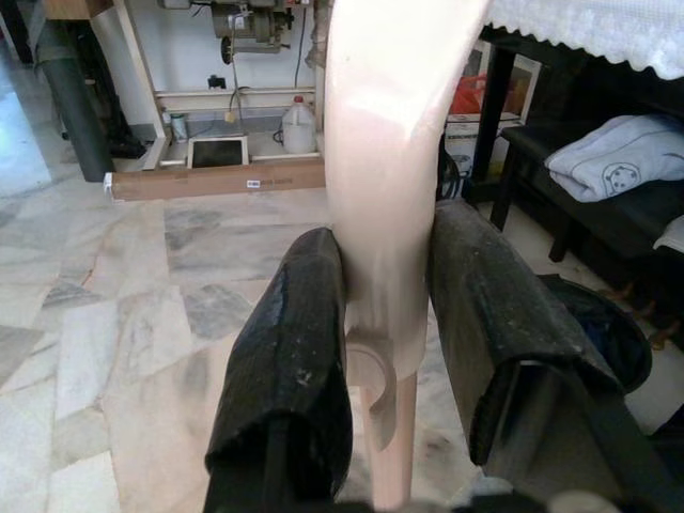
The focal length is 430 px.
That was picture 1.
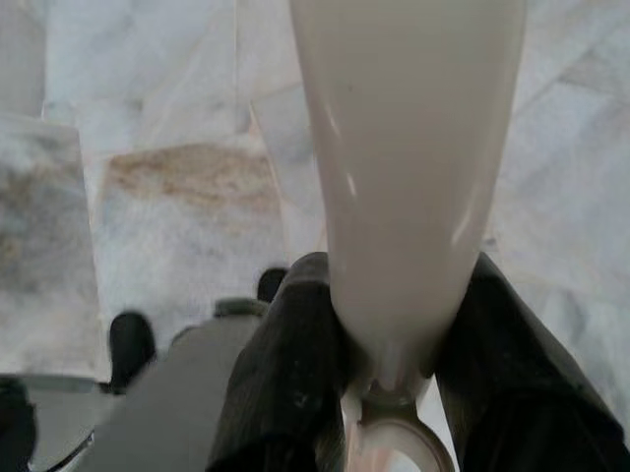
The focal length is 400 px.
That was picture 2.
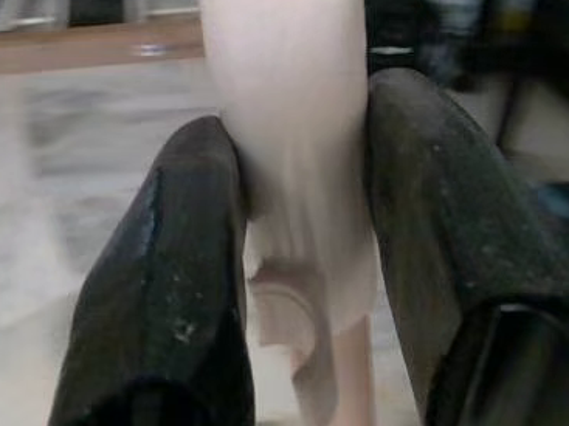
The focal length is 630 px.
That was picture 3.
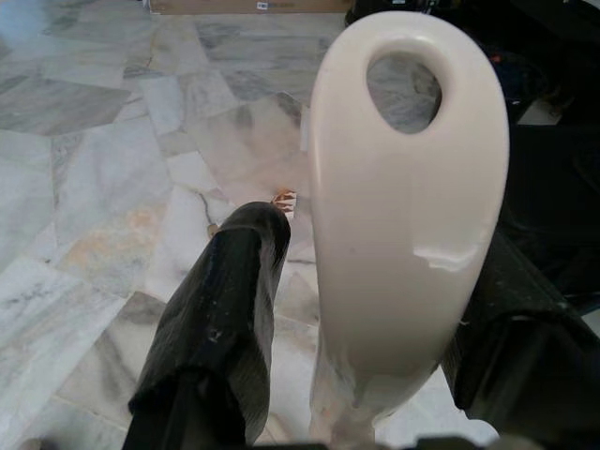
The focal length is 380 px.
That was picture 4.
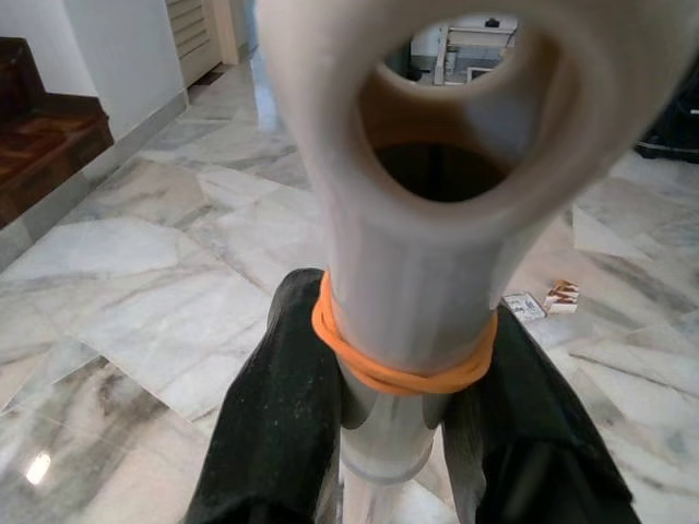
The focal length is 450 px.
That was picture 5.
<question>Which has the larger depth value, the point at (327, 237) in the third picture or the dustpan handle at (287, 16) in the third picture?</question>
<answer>the point at (327, 237) in the third picture</answer>
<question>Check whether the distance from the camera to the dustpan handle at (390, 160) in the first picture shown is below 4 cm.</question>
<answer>no</answer>
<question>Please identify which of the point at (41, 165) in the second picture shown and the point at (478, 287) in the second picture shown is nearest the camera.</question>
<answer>the point at (478, 287) in the second picture shown</answer>
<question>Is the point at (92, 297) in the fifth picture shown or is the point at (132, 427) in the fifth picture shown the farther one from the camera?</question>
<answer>the point at (92, 297) in the fifth picture shown</answer>
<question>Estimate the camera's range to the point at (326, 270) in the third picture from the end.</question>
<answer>roughly 10 cm</answer>
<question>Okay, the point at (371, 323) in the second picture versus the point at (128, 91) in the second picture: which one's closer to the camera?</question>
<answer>the point at (371, 323) in the second picture</answer>
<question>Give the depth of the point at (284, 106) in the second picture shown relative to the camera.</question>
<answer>roughly 66 cm</answer>
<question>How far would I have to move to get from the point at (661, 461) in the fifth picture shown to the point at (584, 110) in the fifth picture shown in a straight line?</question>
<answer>roughly 102 cm</answer>
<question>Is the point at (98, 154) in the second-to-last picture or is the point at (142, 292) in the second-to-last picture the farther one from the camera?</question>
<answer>the point at (98, 154) in the second-to-last picture</answer>
